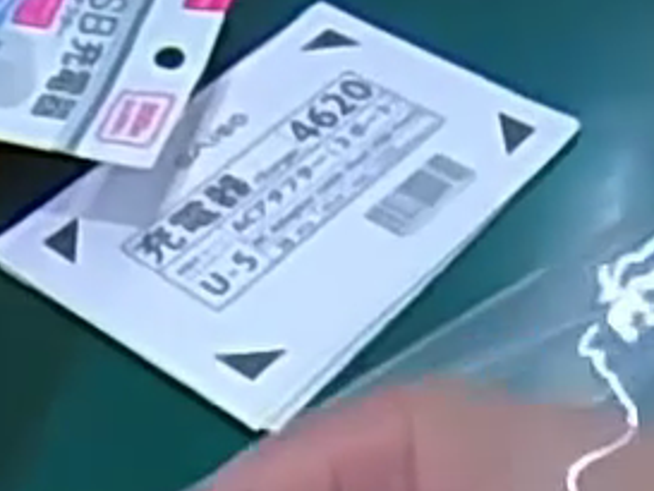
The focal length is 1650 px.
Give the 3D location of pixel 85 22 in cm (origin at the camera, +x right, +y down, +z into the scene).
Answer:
(-7.5, -6.9, 51.0)

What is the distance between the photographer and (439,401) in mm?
332

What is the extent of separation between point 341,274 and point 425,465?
0.151 m

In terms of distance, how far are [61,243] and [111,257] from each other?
0.068 feet

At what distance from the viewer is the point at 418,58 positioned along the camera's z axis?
538 millimetres

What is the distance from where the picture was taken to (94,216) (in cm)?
49.1

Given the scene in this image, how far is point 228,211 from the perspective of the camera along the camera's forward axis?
0.490m

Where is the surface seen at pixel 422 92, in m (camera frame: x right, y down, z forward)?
(0.030, -0.049, 0.523)

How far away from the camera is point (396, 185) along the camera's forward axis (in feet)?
1.617

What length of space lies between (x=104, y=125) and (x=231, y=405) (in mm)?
96

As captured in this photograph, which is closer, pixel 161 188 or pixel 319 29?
pixel 161 188

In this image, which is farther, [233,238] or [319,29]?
[319,29]

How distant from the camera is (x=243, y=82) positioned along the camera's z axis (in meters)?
0.533

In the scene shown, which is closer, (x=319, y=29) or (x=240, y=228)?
(x=240, y=228)

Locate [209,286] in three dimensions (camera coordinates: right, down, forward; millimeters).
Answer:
(-33, 12, 470)

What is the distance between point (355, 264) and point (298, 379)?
4.5cm

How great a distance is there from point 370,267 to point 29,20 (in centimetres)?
13.9

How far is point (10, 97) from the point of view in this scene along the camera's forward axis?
1.600 ft

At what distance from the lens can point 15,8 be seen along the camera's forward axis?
51.6 cm

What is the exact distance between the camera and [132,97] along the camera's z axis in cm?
48.9

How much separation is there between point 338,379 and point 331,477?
118mm
